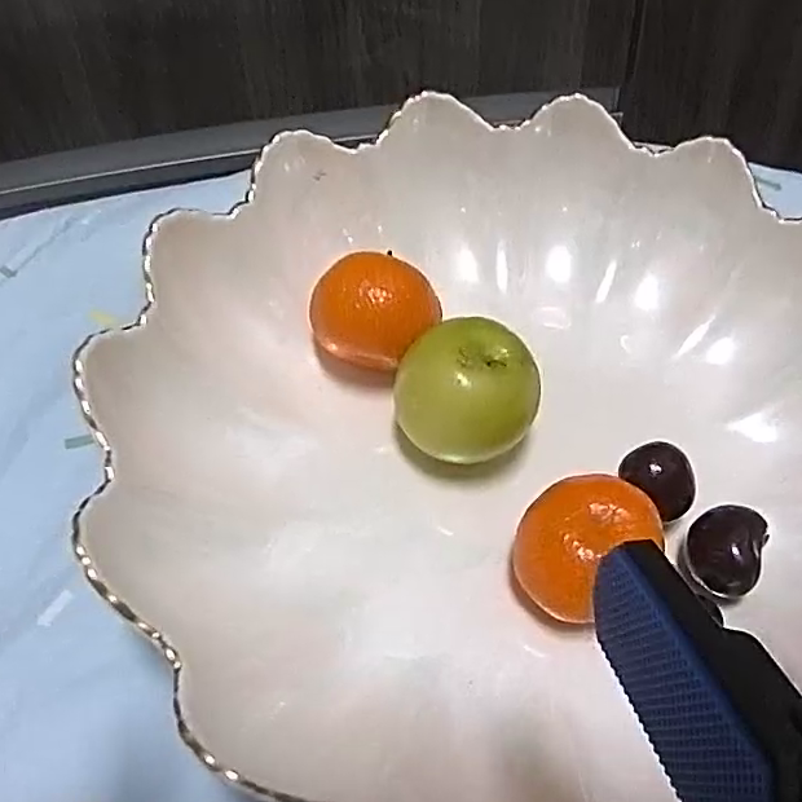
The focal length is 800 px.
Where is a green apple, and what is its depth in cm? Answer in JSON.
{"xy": [466, 396], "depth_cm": 24.5}
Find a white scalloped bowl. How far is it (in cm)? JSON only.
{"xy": [322, 589], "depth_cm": 24.6}
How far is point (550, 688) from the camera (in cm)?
21.5
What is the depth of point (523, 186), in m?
0.317
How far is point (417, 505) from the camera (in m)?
0.266
